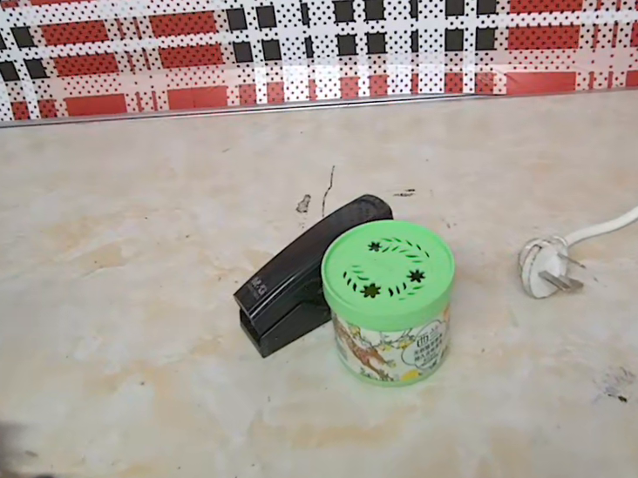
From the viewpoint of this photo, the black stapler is three hundred thirteen millimetres away.
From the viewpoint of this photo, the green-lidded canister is two hundred ninety-five millimetres away.
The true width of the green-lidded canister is fifty-nine millimetres.
